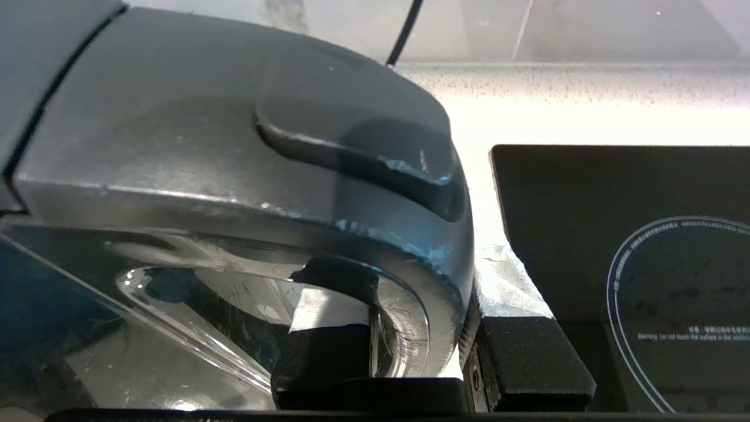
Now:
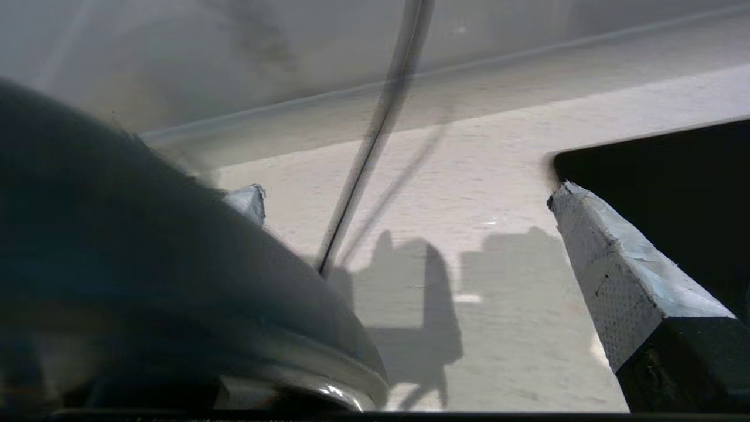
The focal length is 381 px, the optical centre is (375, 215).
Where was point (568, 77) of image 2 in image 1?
[517, 89]
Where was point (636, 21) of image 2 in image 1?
[569, 55]
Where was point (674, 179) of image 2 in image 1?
[579, 180]
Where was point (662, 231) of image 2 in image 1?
[562, 215]
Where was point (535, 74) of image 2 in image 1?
[492, 81]
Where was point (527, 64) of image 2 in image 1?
[486, 71]
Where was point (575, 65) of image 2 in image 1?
[523, 81]
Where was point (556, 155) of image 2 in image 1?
[498, 148]
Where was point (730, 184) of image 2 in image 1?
[617, 191]
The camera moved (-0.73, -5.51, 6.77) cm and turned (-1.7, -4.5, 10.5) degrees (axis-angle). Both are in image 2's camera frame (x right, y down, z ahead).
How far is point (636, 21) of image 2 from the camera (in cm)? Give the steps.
Same point in image 1: (569, 55)
Lens distortion: small
Corrected for the turn = (569, 55) rotated by (1.7, 4.5, -10.5) degrees = (575, -3)
Parallax in x = 575 - 636 = -61 px
Pixels from centre = 575 - 375 = 200 px
Depth = (focal length × move right - pixels from centre × move ahead) / parallax = (381 × (-0.73) - 200 × 6.77) / (-61) = (-278.13 - 1354) / (-61) = -1632.13 / (-61) = 26.8 cm
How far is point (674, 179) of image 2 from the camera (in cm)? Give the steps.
Same point in image 1: (579, 180)
Lens distortion: small
Corrected for the turn = (579, 180) rotated by (1.7, 4.5, -10.5) degrees = (609, 125)
Parallax in x = 609 - 674 = -65 px
Pixels from centre = 609 - 375 = 234 px
Depth = (focal length × move right - pixels from centre × move ahead) / parallax = (381 × (-0.73) - 234 × 6.77) / (-65) = (-278.13 - 1584.18) / (-65) = -1862.31 / (-65) = 28.7 cm
